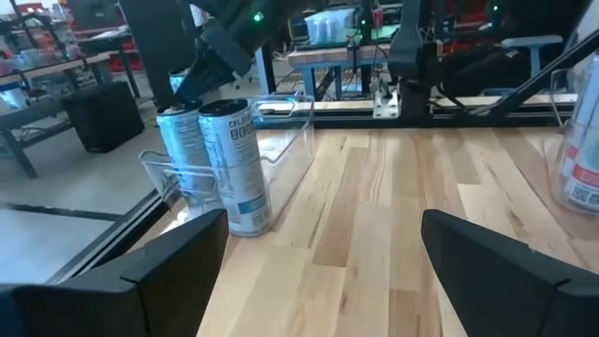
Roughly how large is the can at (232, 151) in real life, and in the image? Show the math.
Physical span ≈ 16.2 cm
Opposite edges: (221, 100), (252, 235)
Span in pixels = √((252 − 221)² + (235 − 100)²) = 139 px
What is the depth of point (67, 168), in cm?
278.6
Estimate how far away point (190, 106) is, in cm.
33.9
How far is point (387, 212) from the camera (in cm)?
38.9
